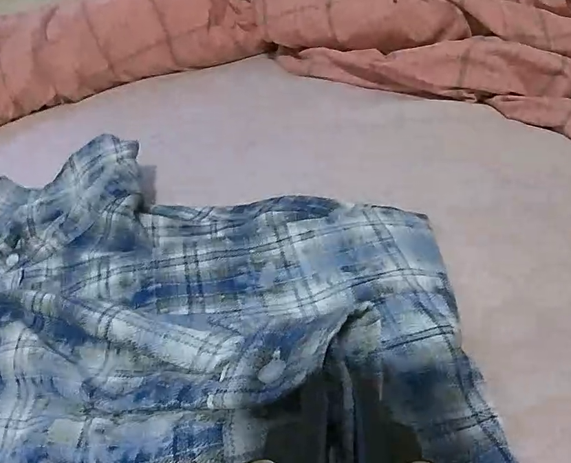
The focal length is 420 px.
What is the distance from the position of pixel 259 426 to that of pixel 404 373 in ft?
0.211

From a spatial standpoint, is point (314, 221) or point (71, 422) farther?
point (314, 221)

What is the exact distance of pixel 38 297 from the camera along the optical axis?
199mm

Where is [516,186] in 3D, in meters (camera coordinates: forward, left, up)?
(0.295, -0.178, 0.039)

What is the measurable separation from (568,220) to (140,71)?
26.11 inches

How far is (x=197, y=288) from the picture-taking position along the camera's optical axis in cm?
21.5

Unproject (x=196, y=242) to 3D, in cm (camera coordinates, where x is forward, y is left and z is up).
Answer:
(25.4, 5.4, -0.6)

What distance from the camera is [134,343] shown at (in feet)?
0.585

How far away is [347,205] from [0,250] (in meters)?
0.260

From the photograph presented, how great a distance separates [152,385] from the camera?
0.167 m

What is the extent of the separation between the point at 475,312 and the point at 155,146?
340 mm

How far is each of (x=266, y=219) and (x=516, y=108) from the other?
33.1 cm

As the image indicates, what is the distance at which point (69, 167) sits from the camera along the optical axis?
0.308 metres

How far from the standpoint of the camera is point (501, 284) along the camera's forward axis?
0.692 feet

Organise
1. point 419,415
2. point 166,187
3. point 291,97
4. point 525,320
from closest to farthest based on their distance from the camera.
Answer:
point 419,415, point 525,320, point 166,187, point 291,97

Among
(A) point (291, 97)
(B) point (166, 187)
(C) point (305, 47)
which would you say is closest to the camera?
(B) point (166, 187)

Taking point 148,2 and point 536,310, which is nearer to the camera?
point 536,310

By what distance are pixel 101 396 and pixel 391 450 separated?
0.457ft

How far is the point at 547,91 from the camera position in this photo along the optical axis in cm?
40.2

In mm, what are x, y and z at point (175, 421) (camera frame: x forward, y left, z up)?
(147, 44, -71)

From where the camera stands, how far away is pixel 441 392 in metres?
0.150

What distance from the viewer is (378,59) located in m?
0.503

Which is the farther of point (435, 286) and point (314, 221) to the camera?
point (314, 221)
